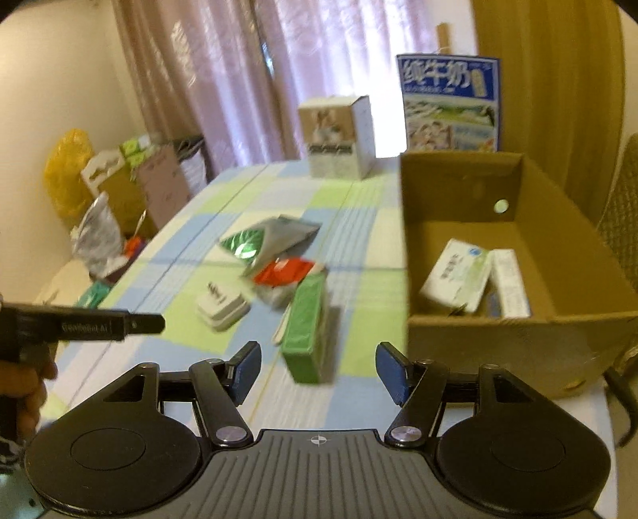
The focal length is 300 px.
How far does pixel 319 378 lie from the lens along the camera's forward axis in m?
0.294

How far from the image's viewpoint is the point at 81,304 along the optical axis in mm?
713

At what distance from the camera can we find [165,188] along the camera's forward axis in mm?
1289

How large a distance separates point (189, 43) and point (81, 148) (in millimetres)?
852

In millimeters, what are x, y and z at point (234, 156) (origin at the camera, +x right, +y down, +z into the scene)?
(-517, -735, 1677)

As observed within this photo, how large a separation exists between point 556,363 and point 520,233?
12.35 inches

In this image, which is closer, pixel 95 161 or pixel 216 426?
pixel 216 426

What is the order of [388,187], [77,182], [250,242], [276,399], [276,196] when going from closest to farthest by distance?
[276,399] → [250,242] → [388,187] → [276,196] → [77,182]

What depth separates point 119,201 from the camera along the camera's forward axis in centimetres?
112.9

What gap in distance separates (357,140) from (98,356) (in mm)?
641

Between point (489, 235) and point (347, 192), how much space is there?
12.22 inches

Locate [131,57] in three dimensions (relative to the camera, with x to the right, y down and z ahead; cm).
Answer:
(-123.4, -143.9, 126.8)

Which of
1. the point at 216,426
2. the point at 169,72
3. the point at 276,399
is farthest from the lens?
the point at 169,72

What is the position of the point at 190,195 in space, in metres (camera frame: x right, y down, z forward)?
(-0.717, -0.450, 1.514)

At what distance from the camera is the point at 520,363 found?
0.603 feet

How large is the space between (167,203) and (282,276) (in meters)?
1.235

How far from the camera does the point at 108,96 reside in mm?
1365

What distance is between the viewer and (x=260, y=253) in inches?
15.92

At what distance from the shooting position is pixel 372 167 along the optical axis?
2.269 feet

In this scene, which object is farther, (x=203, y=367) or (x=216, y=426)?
(x=203, y=367)

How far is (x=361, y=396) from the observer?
0.282 meters

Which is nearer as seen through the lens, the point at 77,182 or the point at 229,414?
the point at 229,414

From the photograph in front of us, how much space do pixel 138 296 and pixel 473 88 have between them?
0.758m
